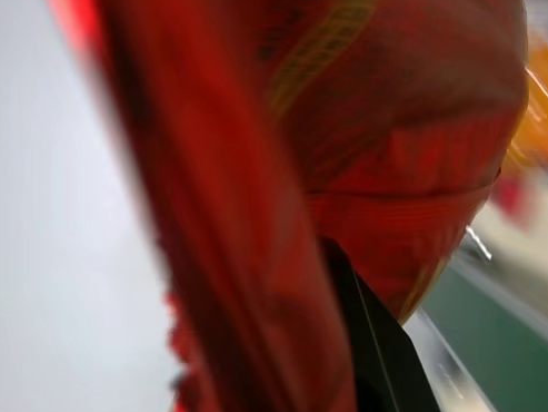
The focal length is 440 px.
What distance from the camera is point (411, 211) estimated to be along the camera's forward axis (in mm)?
112

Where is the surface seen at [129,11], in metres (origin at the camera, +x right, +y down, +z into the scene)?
(-0.021, -0.029, 0.063)

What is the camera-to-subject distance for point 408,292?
119 millimetres

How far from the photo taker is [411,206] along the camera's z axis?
0.111 meters

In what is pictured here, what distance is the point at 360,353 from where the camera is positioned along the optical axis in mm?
68

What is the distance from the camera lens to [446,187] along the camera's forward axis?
4.54 inches

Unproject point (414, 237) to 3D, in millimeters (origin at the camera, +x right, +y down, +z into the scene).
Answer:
(36, 8, 114)

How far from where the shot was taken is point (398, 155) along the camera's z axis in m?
0.104

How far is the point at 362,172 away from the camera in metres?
0.103

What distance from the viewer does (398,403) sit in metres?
0.063

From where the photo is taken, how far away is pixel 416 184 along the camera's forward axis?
0.361 feet
